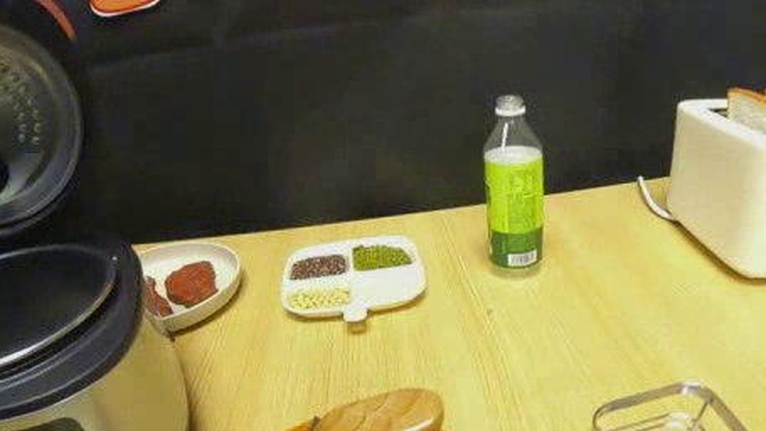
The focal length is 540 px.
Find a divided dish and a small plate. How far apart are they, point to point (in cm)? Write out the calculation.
Divided dish: pixel (354, 276), depth ≈ 61.6 cm
Small plate: pixel (226, 275), depth ≈ 66.4 cm
Difference in the image plane ≈ 16.3 cm
Depth difference = 66.4 - 61.6 = 4.8 cm
Total distance = √(difference in the image plane² + depth difference²) = √(16.3² + 4.8²) = 17.0 cm
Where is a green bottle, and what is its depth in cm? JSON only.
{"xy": [512, 201], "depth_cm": 54.4}
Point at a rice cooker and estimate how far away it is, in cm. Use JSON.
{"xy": [31, 386], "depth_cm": 24.2}
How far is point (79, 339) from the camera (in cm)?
28.7
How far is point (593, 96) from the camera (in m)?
0.768
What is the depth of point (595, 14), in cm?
71.9
